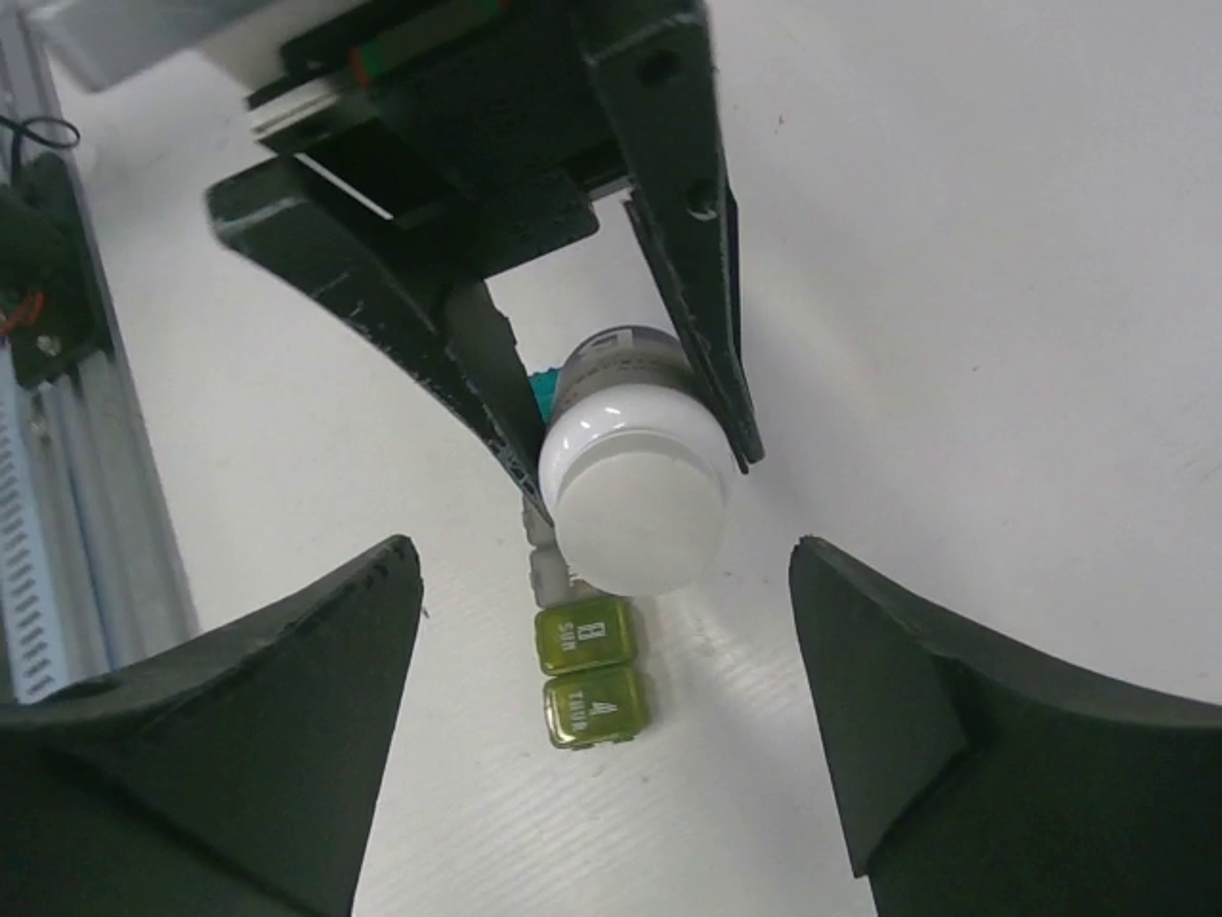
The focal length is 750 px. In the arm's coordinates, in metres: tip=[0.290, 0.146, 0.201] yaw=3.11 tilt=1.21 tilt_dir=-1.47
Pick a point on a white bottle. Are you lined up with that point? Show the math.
White bottle: at (638, 469)
Going straight down, the gripper lands at: (639, 570)
Gap right in the picture ~ 0.004 m
Gap up in the picture ~ 0.019 m
Picture right, in the arm's axes = (cos(yaw), sin(yaw)) = (cos(3.11), sin(3.11)) = (-1.000, 0.032)
Picture up, in the arm's axes = (-sin(yaw), cos(yaw)) = (-0.032, -1.000)
Move = gap right * picture right + gap up * picture up = 0.004 * (-1.000, 0.032) + 0.019 * (-0.032, -1.000) = (-0.005, -0.019) m
New position = tip + move = (0.290, 0.146) + (-0.005, -0.019) = (0.285, 0.127) m
Length of the move = sqrt((-0.005)**2 + (-0.019)**2) = 0.01965 m
Lined up (within 0.02 m)? 0.01965 < 0.02, so yes
